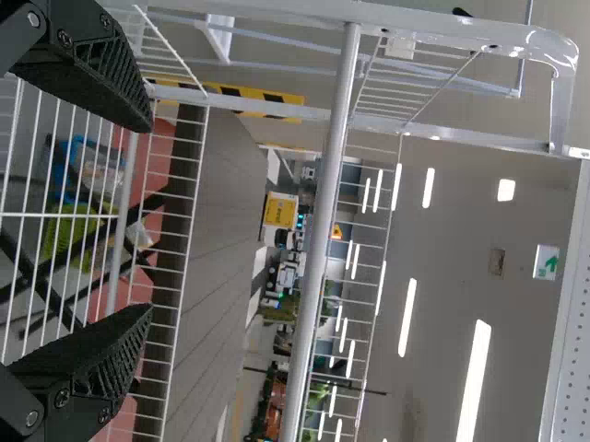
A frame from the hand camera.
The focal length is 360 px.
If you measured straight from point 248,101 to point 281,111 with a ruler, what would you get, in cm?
About 5cm.

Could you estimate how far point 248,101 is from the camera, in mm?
About 501mm.

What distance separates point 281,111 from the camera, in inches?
About 20in.

